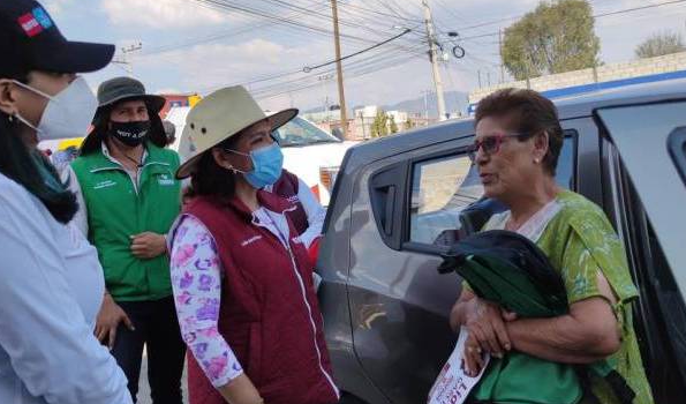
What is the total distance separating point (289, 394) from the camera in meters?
1.92

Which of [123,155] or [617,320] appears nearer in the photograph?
[617,320]

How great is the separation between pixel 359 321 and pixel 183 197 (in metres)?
0.79

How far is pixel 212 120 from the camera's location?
6.42 ft

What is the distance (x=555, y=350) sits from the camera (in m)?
1.45

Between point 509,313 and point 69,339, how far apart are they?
3.26 ft

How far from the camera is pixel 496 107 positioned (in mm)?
1680

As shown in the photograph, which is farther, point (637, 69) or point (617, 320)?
point (637, 69)

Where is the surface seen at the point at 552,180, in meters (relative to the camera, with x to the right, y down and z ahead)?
(0.55, -0.06, 1.65)

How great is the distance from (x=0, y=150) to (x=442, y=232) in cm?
154

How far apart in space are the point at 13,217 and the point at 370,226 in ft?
4.87

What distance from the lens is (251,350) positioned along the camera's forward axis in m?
1.86

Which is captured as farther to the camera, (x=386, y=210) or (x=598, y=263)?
(x=386, y=210)

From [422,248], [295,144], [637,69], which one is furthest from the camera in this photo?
[637,69]

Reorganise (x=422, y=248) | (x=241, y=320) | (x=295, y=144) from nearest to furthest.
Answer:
(x=241, y=320)
(x=422, y=248)
(x=295, y=144)

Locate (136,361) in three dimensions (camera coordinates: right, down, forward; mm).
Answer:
(-910, 704, 2733)

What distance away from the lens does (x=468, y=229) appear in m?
2.20

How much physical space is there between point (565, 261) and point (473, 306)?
12.2 inches

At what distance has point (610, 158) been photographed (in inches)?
72.2

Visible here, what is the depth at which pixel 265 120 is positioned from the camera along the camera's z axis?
6.84 ft

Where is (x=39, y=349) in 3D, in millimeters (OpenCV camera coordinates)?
(-556, 270, 1136)

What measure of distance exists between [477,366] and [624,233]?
1.93 ft

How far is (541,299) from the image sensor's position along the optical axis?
1.46m
